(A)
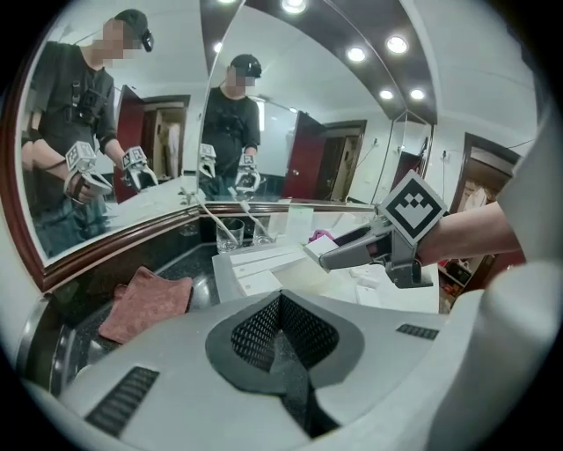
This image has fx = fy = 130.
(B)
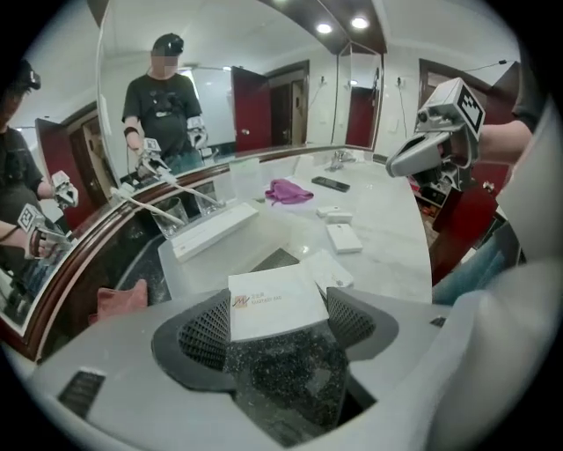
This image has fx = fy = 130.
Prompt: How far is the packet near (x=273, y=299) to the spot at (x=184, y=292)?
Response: approx. 15.3 centimeters

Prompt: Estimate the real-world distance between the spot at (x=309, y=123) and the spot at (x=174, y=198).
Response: approx. 175.5 centimeters

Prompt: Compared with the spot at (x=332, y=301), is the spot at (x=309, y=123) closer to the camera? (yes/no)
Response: no

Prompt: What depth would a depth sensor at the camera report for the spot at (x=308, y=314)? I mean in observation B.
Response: approx. 8.2 centimeters

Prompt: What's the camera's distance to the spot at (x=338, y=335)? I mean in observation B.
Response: approx. 7.1 centimeters

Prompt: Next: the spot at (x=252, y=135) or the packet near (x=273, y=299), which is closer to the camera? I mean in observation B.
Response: the packet near (x=273, y=299)

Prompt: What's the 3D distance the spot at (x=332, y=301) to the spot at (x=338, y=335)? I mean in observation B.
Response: approx. 2.5 centimeters

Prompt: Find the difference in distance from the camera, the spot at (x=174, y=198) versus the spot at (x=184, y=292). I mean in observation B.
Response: approx. 12.6 centimeters

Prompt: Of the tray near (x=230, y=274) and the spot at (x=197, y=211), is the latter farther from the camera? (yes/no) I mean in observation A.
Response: yes

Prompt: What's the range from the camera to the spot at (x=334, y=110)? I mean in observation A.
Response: approx. 159.9 centimeters

